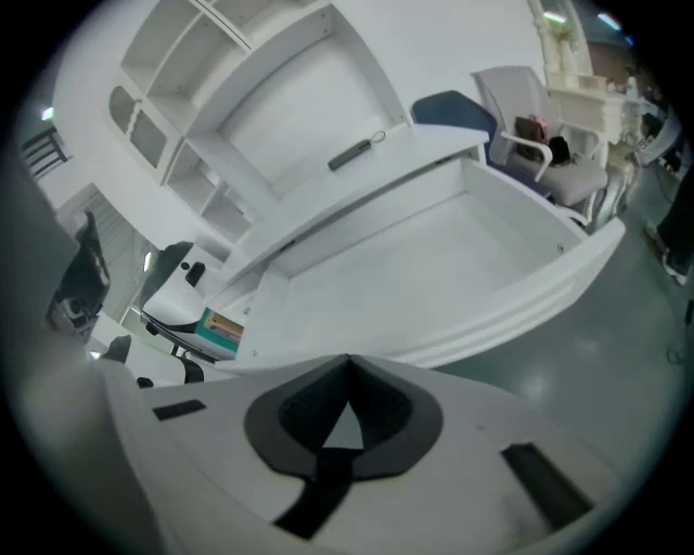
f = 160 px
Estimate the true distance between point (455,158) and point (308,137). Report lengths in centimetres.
69 cm.
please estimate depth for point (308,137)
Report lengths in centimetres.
62 cm.
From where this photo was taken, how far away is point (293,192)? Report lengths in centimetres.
67 cm.
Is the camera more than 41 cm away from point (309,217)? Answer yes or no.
No.
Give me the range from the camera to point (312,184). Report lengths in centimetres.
54 cm.
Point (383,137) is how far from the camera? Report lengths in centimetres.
46 cm.
